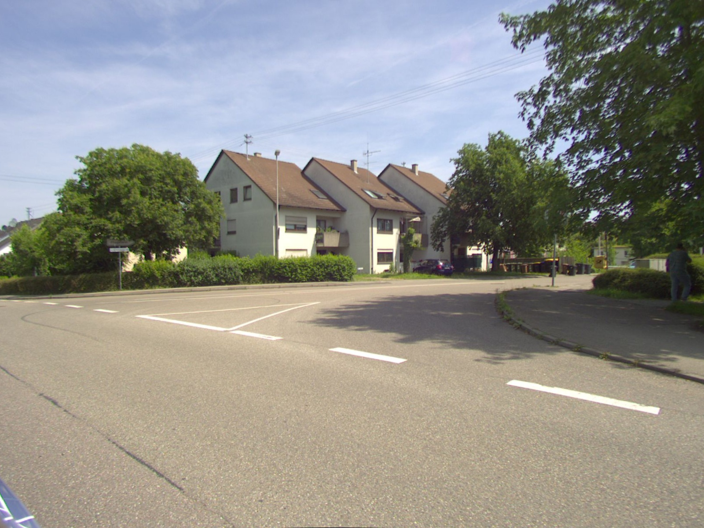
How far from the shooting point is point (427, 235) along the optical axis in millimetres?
44282

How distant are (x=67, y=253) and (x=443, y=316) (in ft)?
76.8

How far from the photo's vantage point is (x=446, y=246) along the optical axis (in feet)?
141

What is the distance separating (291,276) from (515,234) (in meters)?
18.9

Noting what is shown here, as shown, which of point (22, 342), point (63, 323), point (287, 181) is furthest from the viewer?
point (287, 181)

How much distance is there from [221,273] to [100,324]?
52.2 ft

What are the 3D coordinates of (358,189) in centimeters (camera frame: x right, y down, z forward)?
(63, -684, 4150)

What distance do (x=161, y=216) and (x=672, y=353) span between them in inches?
1013

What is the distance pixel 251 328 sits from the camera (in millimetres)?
10010

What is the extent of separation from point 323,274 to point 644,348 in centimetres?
2269

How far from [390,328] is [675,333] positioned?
5745 millimetres

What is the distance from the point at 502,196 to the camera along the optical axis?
117ft

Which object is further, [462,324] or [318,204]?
[318,204]

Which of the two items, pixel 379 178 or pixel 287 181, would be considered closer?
pixel 287 181

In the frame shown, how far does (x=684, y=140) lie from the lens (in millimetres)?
7594

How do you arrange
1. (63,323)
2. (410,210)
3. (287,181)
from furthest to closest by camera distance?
(410,210) → (287,181) → (63,323)

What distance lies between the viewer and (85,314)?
13.7 metres

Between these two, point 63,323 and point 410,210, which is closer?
point 63,323

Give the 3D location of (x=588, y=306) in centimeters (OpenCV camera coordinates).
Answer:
(659, 117, 1252)

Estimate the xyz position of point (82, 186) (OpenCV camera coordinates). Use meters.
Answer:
(-17.20, -4.83, 27.49)

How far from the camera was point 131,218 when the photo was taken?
83.1 ft

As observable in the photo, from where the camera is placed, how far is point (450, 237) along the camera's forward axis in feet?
125

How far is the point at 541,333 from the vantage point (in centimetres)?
847
